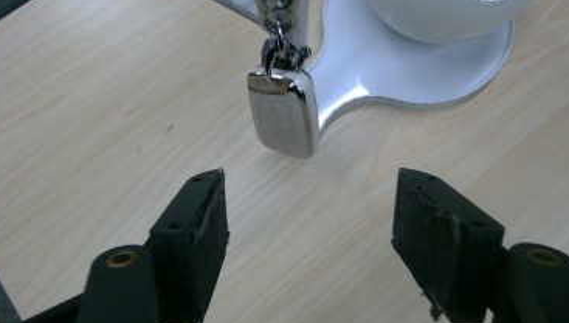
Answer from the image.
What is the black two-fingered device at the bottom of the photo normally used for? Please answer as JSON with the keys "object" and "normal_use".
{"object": "gripper", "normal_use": "grasping and holding objects"}

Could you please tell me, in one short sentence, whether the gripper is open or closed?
The gripper is open.

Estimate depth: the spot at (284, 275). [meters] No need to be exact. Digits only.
0.27

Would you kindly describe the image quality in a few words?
Slightly soft and grainy, but clear enough.

